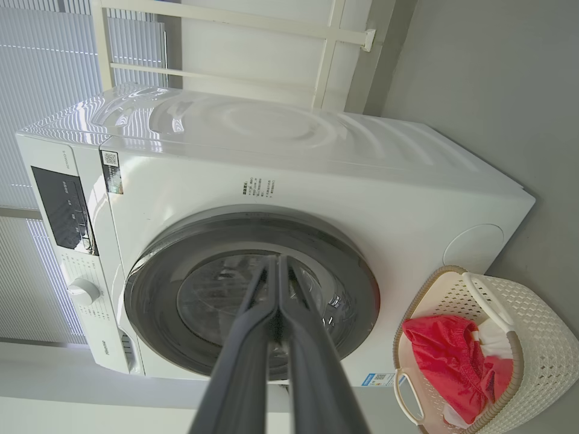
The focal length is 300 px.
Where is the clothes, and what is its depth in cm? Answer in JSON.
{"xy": [444, 355], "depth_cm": 50.0}
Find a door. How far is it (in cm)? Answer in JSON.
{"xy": [154, 289], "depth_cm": 50.7}
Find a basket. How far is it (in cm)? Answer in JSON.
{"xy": [547, 344], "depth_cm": 33.9}
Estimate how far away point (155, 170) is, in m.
0.42
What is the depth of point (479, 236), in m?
0.47
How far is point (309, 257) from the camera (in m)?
0.47
